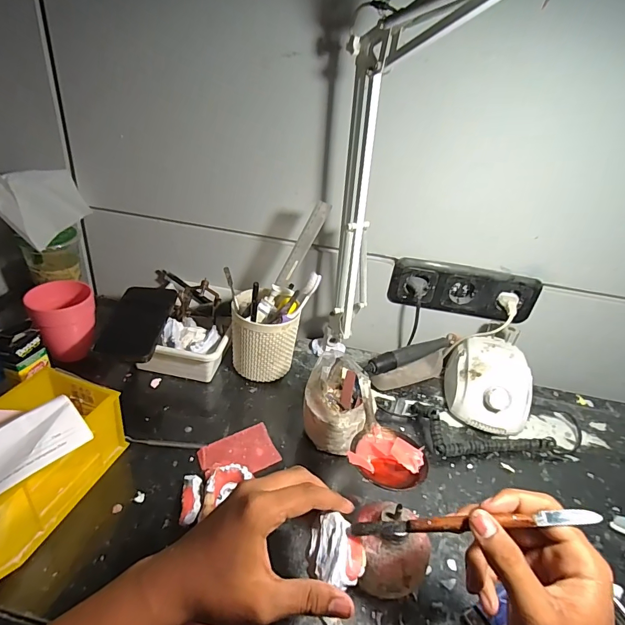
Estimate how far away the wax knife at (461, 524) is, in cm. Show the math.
Edges: (350, 529), (602, 516)
Actual size parallel to the image plane ≈ 18.7 cm
Size in the image = √((602 - 350)² + (529 - 516)²) = 252 px
Focal length ≈ 400 px
Depth = focal length · actual size / size in the image = 400 · 18.7 / 252 = 29.7 cm
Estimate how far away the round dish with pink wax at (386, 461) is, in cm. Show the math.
Edges: (354, 441), (425, 478)
Actual size parallel to the image plane ≈ 7.6 cm
Size in the image = √((425 - 354)² + (478 - 441)²) = 80 px
Depth = focal length · actual size / size in the image = 400 · 7.6 / 80 = 38.0 cm
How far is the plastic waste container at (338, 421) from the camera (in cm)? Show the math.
Edges: (340, 355), (340, 456)
Actual size parallel to the image plane ≈ 12.5 cm
Size in the image = 456 - 355 = 101 px
Depth = focal length · actual size / size in the image = 400 · 12.5 / 101 = 49.5 cm
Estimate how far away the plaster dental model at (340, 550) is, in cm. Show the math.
Edges: (336, 511), (336, 588)
Actual size parallel to the image plane ≈ 6.1 cm
Size in the image = 588 - 511 = 77 px
Depth = focal length · actual size / size in the image = 400 · 6.1 / 77 = 31.7 cm
